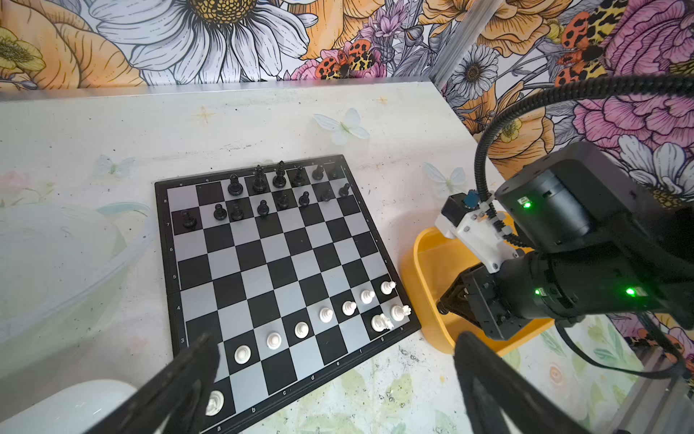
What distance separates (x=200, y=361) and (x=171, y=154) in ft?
1.221

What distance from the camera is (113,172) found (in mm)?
330

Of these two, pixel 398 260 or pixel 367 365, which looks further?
pixel 398 260

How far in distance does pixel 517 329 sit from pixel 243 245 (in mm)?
321

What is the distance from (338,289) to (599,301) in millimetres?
247

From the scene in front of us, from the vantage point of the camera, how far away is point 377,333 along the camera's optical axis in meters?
0.312

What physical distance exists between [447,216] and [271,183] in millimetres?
252

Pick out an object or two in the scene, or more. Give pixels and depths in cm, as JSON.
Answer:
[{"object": "board", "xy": [270, 263], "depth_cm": 31.6}]

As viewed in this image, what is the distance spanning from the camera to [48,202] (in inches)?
11.54

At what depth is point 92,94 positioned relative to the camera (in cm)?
37.9

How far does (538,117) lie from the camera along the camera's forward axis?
550 millimetres

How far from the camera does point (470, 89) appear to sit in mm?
665

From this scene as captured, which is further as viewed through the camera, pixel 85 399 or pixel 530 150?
pixel 530 150

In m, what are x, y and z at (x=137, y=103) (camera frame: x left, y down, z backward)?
(0.320, -0.158, -0.390)

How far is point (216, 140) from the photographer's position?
0.398m

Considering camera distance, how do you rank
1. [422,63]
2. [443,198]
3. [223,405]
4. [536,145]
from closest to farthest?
1. [223,405]
2. [443,198]
3. [536,145]
4. [422,63]

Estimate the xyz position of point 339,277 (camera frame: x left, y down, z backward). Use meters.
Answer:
(-0.002, 0.088, -0.333)

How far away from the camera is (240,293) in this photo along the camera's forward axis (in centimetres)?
29.0
